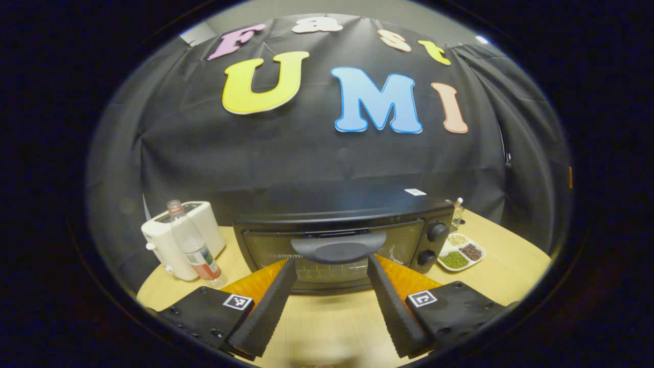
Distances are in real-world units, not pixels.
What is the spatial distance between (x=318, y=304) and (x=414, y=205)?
258 mm

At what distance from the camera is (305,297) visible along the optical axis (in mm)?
243

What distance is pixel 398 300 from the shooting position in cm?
6.4

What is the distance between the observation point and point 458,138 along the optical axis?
558 millimetres

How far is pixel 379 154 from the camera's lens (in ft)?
1.779

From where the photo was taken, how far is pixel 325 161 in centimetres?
53.2

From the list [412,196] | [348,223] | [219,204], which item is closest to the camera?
[348,223]

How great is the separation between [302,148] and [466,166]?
76.2 centimetres

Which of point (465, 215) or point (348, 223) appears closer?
point (348, 223)

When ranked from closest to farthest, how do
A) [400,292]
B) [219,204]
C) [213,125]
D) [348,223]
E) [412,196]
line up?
1. [400,292]
2. [348,223]
3. [412,196]
4. [213,125]
5. [219,204]

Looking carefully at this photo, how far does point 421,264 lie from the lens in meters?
0.225

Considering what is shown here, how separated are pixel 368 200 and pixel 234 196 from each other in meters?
0.478

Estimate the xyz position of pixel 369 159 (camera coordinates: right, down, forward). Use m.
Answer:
(0.145, -0.110, 0.543)

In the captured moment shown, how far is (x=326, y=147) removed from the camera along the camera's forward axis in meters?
0.524

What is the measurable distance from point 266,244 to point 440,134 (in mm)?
759

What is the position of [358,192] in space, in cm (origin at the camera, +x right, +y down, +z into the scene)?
(6.1, 1.2, 30.6)

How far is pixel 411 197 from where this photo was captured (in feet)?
0.847

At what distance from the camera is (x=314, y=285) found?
231 mm

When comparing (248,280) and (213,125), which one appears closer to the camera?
(248,280)

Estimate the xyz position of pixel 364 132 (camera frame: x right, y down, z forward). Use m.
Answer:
(0.128, -0.216, 0.525)

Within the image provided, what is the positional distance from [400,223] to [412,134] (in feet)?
1.626

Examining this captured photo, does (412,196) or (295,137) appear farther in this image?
(295,137)

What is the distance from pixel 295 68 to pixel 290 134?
31.5 cm
